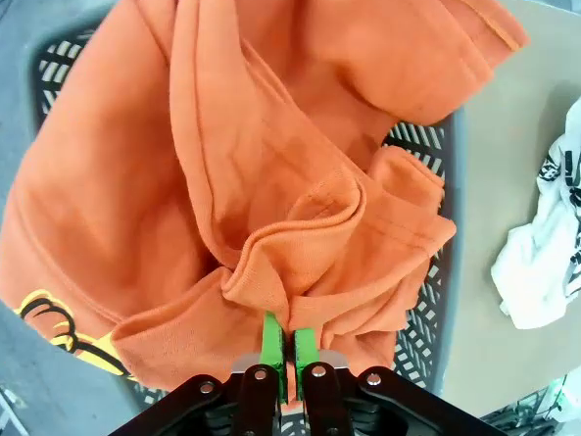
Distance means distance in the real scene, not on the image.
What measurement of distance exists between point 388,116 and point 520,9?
25.2 centimetres

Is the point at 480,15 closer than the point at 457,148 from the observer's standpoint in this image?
Yes

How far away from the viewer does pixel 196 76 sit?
0.105 metres

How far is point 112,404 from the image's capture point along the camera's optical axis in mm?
1440

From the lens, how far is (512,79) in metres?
0.290

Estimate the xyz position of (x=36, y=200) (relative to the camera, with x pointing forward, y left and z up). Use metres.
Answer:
(0.114, 0.099, 0.007)

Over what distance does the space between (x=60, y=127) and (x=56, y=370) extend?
1.795 m

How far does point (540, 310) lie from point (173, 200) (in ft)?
1.482

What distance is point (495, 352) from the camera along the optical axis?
0.405 meters

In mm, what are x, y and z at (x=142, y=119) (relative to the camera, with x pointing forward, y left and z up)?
(124, 57, 38)

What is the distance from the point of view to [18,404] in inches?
54.77

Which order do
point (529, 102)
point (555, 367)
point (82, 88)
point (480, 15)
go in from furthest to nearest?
point (555, 367)
point (529, 102)
point (480, 15)
point (82, 88)

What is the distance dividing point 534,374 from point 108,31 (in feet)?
2.195

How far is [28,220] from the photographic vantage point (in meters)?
0.114

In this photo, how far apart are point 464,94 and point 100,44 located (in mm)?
165

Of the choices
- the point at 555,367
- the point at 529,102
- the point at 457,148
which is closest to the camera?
the point at 457,148

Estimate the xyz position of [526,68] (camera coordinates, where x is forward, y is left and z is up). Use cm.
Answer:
(28.7, -24.5, 15.6)

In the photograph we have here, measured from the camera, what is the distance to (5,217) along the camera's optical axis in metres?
0.119

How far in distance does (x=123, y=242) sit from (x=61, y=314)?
0.158ft

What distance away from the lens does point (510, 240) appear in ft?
1.089

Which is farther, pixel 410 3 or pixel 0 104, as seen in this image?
pixel 0 104

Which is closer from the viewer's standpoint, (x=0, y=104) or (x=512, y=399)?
(x=512, y=399)

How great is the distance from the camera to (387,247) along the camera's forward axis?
15.3 cm
